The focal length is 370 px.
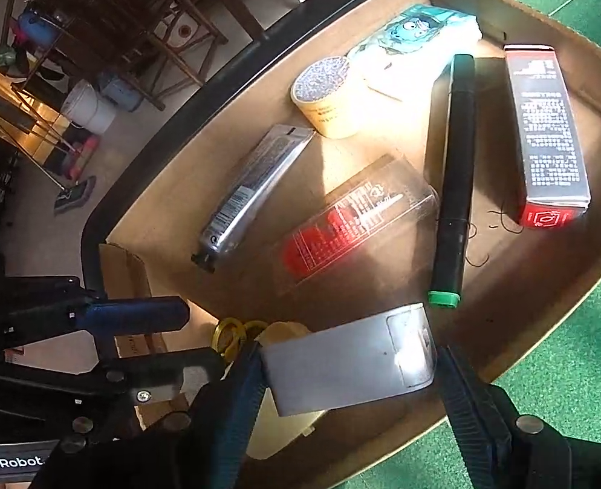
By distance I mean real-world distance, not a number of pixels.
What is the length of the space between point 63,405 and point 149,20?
207.1 centimetres

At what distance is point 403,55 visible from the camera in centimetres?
19.1

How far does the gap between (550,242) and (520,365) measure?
0.183 feet

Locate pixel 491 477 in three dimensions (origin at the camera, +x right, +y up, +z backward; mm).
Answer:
(39, -50, -59)

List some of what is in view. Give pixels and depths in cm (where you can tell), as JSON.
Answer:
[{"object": "black marker", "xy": [451, 174], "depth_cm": 15.6}, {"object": "clear packet", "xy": [357, 224]}, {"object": "white plug adapter", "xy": [357, 369], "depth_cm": 9.5}, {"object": "cardboard tray", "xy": [568, 34], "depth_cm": 12.7}]

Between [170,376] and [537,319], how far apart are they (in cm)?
14.8

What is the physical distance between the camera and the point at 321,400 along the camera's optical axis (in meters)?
0.098

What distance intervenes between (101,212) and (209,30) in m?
1.913

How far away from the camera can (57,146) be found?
2.407m

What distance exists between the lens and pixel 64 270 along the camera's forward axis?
6.394 feet

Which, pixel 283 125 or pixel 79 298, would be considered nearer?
pixel 79 298

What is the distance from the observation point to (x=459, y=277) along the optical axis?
142 millimetres

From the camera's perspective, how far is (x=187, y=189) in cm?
25.3

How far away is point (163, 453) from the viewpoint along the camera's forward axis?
2.65 inches

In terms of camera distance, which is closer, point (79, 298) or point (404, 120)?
point (79, 298)

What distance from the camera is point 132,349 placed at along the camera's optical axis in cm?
20.2

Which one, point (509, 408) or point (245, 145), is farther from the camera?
point (245, 145)

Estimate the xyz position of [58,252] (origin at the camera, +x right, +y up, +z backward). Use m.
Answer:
(-1.623, -0.043, -2.090)
